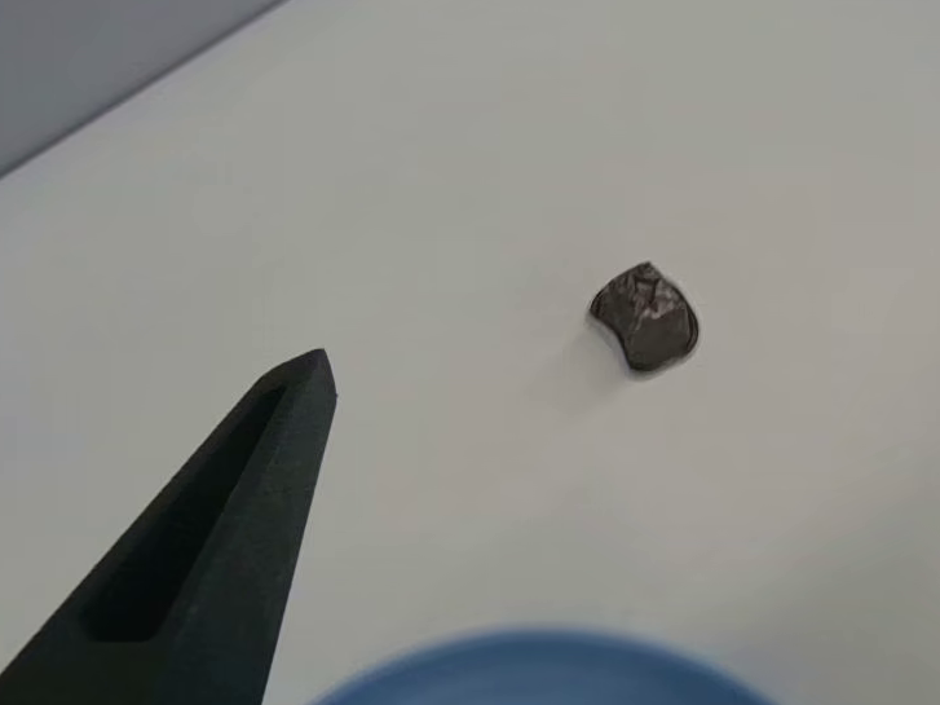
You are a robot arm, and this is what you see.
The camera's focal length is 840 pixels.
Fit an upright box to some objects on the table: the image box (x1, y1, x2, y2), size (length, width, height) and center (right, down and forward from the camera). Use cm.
1. small dark stone: [590, 263, 698, 373], [2.7, 2.5, 2.7], [5.5, -0.9, 25.9] cm

